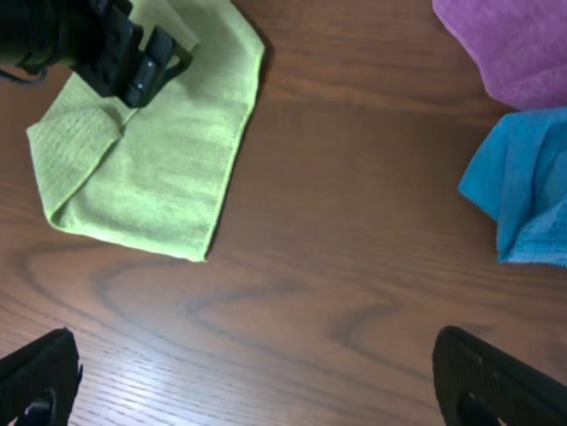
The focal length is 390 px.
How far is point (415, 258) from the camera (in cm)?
34.4
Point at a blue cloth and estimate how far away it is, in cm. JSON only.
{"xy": [550, 179], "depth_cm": 28.9}
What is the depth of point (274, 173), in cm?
38.2
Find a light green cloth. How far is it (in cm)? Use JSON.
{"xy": [135, 166], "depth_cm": 40.5}
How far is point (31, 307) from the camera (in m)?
0.394
